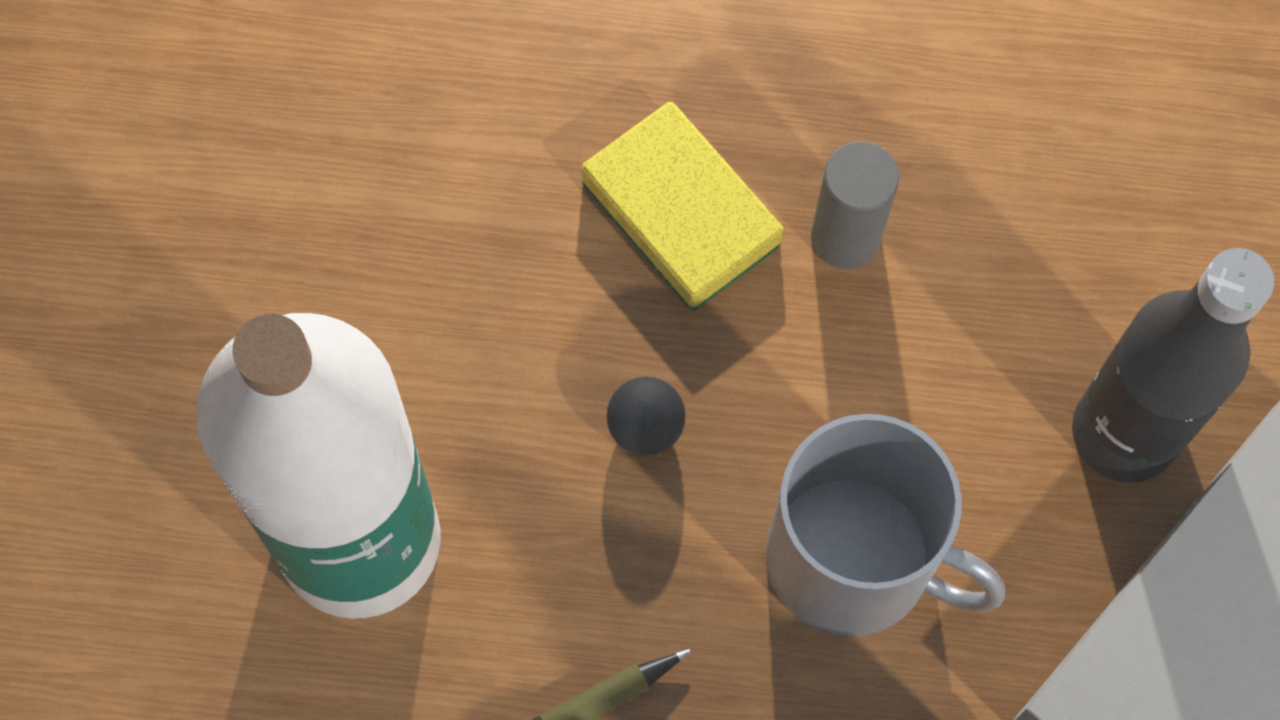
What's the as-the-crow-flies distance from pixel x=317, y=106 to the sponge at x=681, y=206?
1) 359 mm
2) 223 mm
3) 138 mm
2

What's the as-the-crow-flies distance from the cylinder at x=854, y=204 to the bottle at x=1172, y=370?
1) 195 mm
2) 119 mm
1

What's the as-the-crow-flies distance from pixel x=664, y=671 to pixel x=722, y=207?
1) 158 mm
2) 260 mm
2

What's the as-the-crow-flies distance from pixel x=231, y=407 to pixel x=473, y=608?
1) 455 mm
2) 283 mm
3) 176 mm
2

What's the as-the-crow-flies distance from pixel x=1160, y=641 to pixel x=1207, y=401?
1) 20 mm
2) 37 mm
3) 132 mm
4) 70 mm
3

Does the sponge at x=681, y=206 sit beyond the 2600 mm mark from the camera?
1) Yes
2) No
2

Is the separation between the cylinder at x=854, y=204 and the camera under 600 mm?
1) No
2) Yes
1

